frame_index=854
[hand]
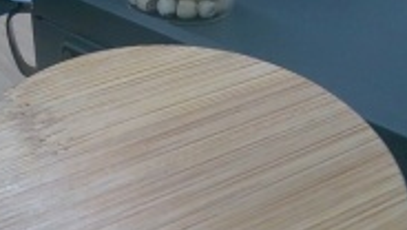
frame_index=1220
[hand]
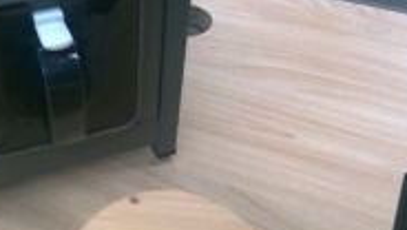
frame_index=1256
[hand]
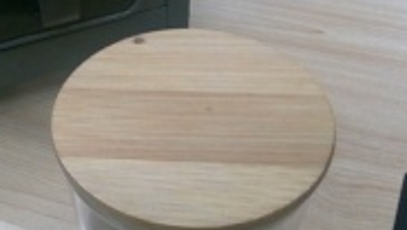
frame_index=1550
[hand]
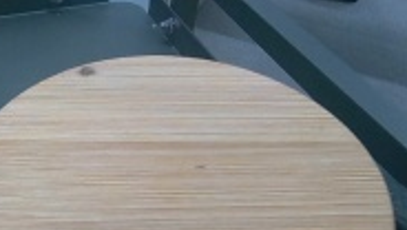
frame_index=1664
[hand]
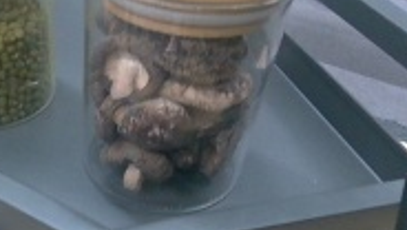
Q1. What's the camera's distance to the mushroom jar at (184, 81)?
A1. Roughly 5.4 inches from the viewpoint.

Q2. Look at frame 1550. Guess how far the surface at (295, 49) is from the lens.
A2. It's roughly 7.4 inches from the lens.

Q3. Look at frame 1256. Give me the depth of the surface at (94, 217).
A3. 3.8 inches.

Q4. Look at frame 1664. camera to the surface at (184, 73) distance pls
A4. Maybe 5.4 inches.

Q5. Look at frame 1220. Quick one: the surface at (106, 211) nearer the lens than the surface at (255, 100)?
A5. yep

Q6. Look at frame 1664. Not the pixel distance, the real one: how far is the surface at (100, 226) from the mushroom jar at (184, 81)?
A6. Approximately 1.8 inches.

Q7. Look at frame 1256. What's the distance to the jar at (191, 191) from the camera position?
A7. I'd estimate 3.6 inches.

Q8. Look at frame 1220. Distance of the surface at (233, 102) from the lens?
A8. The camera is 12.2 inches from the surface at (233, 102).

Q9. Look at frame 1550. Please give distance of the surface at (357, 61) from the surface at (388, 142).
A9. My estimate is 67.8 inches.

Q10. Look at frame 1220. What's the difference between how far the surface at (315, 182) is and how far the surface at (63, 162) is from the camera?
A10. About 1.4 inches.

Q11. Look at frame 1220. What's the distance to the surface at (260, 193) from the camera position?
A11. Approximately 10.2 inches.

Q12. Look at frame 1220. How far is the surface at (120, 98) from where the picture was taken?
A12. 8.6 inches, roughly.

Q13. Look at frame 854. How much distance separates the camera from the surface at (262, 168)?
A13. That's 3.1 inches.

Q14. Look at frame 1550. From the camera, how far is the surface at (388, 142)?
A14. Estimated at 6.4 inches.

